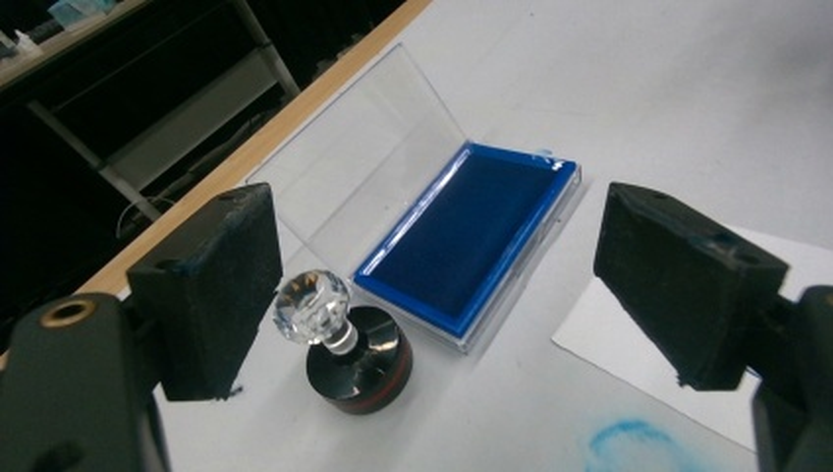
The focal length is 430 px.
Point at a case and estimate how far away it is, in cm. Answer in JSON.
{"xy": [421, 211], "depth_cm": 27.9}
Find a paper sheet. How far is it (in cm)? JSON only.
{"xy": [600, 335], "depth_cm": 20.4}
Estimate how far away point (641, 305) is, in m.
0.089
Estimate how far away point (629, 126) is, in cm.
29.0
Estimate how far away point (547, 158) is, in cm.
27.3
